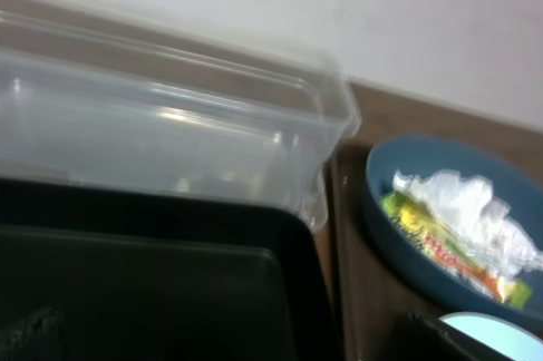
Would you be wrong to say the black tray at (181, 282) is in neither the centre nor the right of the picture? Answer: no
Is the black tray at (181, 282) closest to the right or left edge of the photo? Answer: left
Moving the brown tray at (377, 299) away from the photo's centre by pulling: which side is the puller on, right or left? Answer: right
